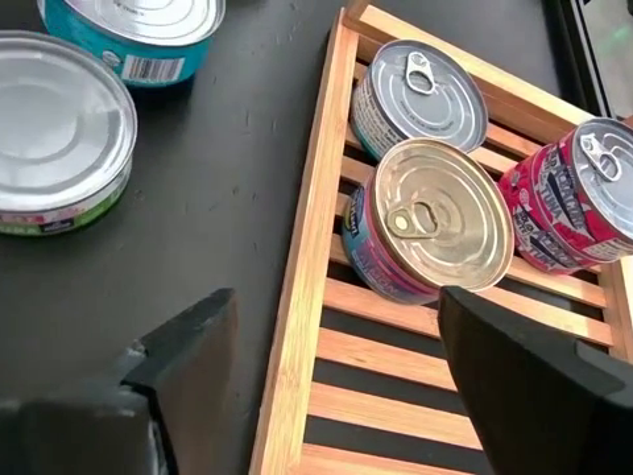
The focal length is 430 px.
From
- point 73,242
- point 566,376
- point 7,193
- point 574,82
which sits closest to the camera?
point 566,376

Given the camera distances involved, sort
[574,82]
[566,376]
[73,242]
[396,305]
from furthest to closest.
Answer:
[574,82] → [396,305] → [73,242] → [566,376]

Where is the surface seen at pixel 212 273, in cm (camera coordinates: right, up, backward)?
(-5.4, -1.9, -21.8)

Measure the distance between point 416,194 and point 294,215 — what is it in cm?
6.9

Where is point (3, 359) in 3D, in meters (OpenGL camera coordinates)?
(-0.129, -0.050, -0.166)

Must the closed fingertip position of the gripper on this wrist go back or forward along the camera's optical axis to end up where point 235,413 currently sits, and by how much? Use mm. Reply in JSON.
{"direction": "forward", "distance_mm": 88}

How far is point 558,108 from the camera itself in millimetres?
347

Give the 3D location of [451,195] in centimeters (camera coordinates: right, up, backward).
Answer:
(7.4, 2.3, -24.2)

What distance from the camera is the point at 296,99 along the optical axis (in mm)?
284

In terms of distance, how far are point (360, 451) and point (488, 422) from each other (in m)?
0.148

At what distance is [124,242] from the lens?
0.670 ft

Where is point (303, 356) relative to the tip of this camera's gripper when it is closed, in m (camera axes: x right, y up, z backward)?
(-0.009, -0.038, -0.092)

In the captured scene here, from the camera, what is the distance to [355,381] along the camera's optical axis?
229 mm

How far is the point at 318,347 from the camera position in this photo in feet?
0.733

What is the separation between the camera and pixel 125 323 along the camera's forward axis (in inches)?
7.53

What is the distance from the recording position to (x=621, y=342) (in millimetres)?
309

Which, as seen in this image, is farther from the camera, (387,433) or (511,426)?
(387,433)

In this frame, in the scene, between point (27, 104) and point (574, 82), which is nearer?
point (27, 104)

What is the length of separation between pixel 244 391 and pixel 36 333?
9.6 centimetres

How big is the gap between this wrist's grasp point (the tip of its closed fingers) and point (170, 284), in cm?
12.2

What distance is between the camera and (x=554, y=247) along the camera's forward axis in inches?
11.27

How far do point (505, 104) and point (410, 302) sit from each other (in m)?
0.190

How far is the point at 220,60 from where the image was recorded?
27.0 cm

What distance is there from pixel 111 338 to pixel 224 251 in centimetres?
6.9

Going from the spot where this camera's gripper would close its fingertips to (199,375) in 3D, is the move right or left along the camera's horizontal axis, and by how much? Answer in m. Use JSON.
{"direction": "left", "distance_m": 0.025}

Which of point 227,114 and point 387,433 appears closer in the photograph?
point 387,433

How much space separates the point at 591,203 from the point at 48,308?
291 millimetres
